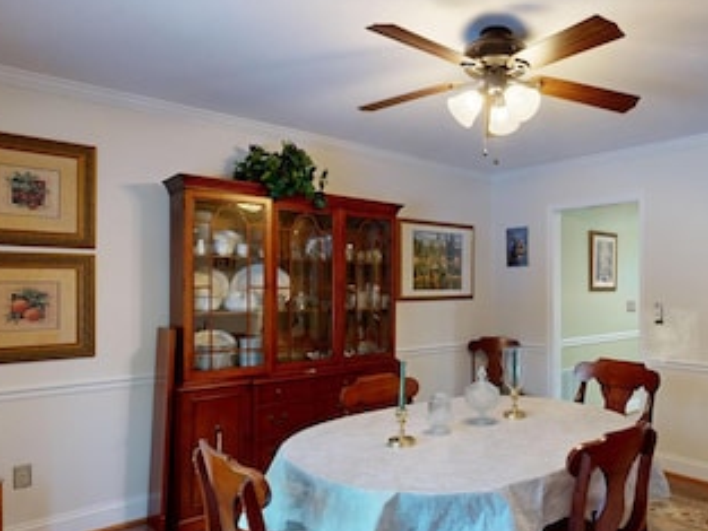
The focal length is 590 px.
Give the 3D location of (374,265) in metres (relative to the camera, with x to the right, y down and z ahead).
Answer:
(0.18, 0.00, 4.19)

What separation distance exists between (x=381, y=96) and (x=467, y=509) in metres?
2.24

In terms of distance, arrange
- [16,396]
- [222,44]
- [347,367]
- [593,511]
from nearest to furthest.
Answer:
1. [593,511]
2. [222,44]
3. [16,396]
4. [347,367]

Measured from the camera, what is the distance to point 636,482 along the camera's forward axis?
6.29 feet

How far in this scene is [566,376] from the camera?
482 cm

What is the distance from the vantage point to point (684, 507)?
312 centimetres

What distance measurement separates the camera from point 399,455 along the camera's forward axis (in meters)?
2.03

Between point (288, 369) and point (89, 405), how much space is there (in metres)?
1.03

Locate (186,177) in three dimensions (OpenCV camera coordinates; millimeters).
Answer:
(-839, -462, 3401)

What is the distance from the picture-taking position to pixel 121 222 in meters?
3.55

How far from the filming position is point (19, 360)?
3294mm

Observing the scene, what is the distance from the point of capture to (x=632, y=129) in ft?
11.6

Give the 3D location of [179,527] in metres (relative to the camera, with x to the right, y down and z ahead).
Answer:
(-0.87, 1.38, 3.30)

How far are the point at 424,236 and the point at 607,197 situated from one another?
57.8 inches

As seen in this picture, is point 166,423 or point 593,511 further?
point 166,423

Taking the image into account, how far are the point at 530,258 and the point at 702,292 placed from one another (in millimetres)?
1513

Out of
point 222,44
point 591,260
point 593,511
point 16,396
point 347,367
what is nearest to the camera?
point 593,511

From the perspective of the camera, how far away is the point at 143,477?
11.8 feet

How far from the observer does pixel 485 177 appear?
202 inches

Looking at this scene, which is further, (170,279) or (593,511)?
(170,279)

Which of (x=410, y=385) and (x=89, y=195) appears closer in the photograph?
(x=410, y=385)

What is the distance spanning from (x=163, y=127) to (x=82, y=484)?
1.99 m

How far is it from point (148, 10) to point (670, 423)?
3794mm
